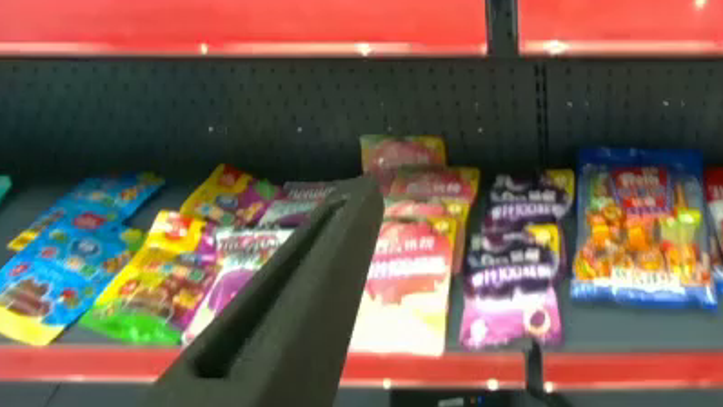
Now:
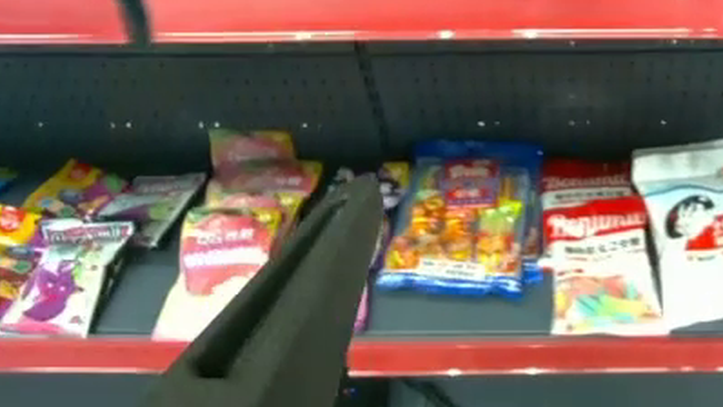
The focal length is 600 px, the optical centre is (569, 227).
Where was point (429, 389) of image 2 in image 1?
[556, 400]
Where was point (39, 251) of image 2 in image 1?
[207, 259]
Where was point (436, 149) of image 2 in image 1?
[599, 157]
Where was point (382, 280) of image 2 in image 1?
[576, 291]
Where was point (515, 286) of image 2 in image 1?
[711, 298]
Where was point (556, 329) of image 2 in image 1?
out of view
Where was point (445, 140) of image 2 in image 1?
[606, 147]
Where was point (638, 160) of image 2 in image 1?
out of view
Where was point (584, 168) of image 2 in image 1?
out of view
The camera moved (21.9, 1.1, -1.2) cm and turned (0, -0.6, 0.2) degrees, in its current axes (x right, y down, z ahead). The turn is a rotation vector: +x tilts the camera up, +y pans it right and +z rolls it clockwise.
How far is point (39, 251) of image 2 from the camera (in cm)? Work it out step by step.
In image 1: (207, 259)
Lens distortion: small
Corrected for the turn = (207, 259) rotated by (0, 0.6, -0.2) degrees = (216, 260)
Shift in x = 216 - 39 = 177 px
Pixels from centre = 216 - 569 = -353 px
Depth = (focal length · move right - pixels from centre · move ahead) / shift = (600 · 21.9 - (-353) · (-1.2)) / 177 = (13140 - 423.6) / 177 = 12716.4 / 177 = 71.8 cm
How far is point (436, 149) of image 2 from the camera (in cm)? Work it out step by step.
In image 1: (599, 157)
Lens distortion: small
Corrected for the turn = (599, 157) rotated by (0, 0.6, -0.2) degrees = (605, 157)
Shift in x = 605 - 436 = 169 px
Pixels from centre = 605 - 569 = 36 px
Depth = (focal length · move right - pixels from centre · move ahead) / shift = (600 · 21.9 - 36 · (-1.2)) / 169 = (13140 - (-43.2)) / 169 = 13183.2 / 169 = 78.0 cm
